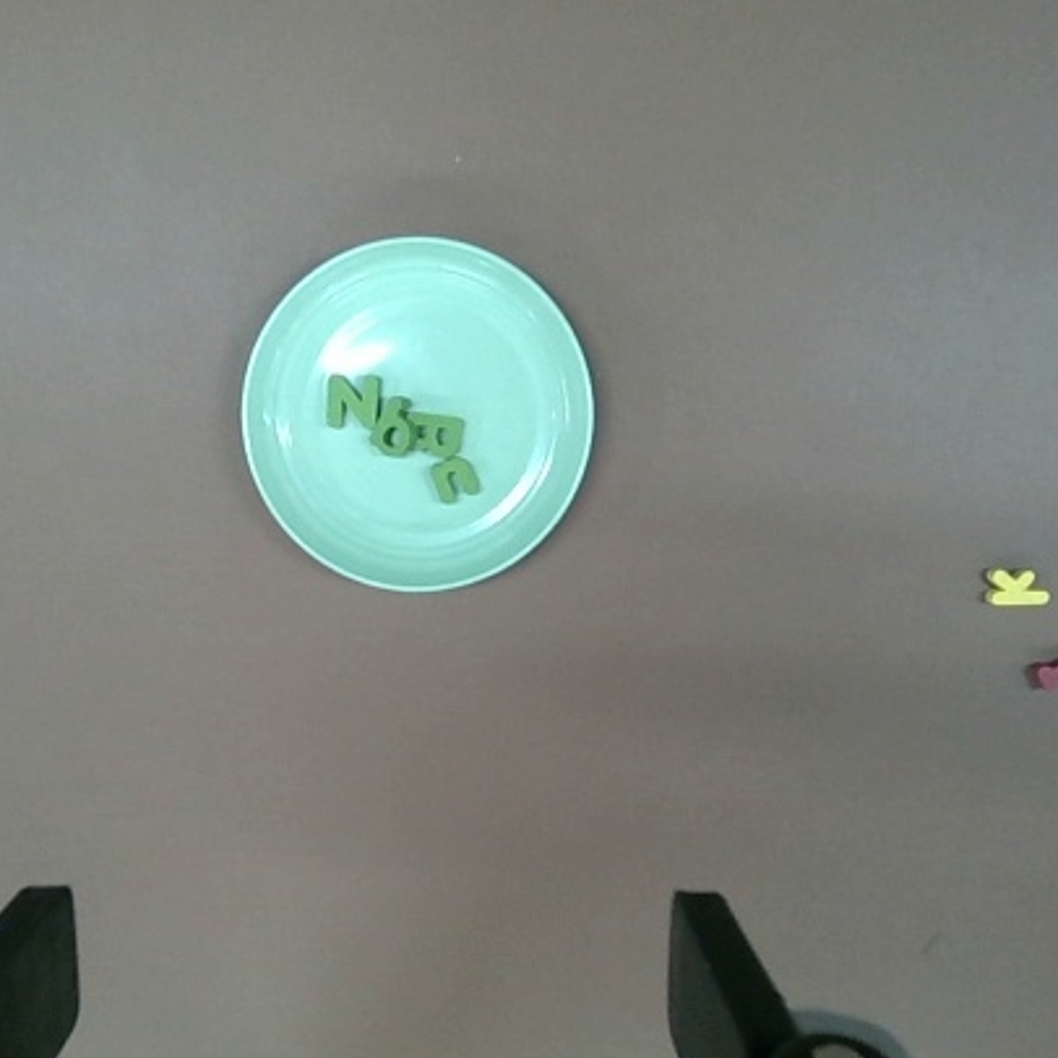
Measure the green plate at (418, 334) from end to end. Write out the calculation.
Real span ≈ 19.9 cm
Edges: (418, 238), (418, 590)
Span in the image = 590 - 238 = 352 px
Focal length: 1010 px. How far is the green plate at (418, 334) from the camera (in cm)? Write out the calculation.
Depth = focal length × real span / span in the image = 1010 × 19.9 / 352 = 57.1 cm
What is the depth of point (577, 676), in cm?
62.2
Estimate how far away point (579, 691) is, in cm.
62.4
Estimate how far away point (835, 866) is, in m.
0.639
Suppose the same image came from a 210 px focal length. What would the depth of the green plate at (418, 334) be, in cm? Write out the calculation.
Depth = focal length × real span / span in the image = 210 × 19.9 / 352 = 11.9 cm
